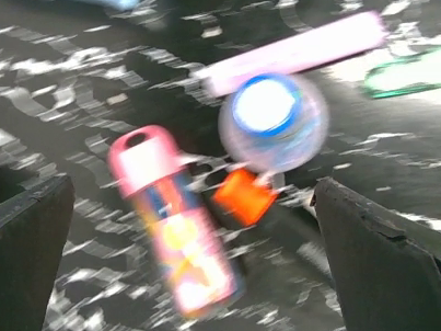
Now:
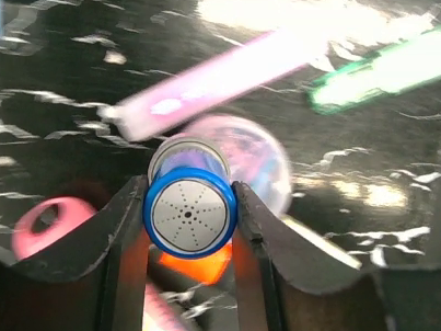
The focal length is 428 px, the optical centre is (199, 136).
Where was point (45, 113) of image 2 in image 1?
[152, 70]
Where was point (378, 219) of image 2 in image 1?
[416, 204]
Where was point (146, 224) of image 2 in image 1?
moved
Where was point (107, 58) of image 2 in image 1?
[205, 33]
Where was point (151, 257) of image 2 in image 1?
[210, 197]
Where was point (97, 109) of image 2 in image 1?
[190, 71]
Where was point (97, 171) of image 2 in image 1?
[182, 119]
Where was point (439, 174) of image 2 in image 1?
out of view
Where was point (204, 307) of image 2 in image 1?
[245, 252]
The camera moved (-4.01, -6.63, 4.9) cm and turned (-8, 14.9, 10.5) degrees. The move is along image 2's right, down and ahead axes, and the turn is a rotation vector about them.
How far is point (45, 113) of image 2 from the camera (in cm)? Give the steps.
Match in image 1: (152, 70)
Lens distortion: small
Corrected for the turn = (152, 70) rotated by (8, -14.9, -10.5) degrees = (11, 22)
Disparity in y = 22 − 113 = -91 px
Pixels from centre = 22 − 136 = -114 px
Depth = (focal length × move down − pixels from centre × move ahead) ÷ disparity = (428 × (-6.63) − (-114) × 4.9) ÷ (-91) = (-2837.64 − (-558.6)) ÷ (-91) = -2279.04 ÷ (-91) = 25.0 cm
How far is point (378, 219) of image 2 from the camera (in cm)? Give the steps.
Match in image 1: (416, 204)
Lens distortion: small
Corrected for the turn = (416, 204) rotated by (8, -14.9, -10.5) degrees = (292, 113)
Disparity in y = 113 − 219 = -106 px
Pixels from centre = 113 − 136 = -23 px
Depth = (focal length × move down − pixels from centre × move ahead) ÷ disparity = (428 × (-6.63) − (-23) × 4.9) ÷ (-106) = (-2837.64 − (-112.7)) ÷ (-106) = -2724.94 ÷ (-106) = 25.7 cm
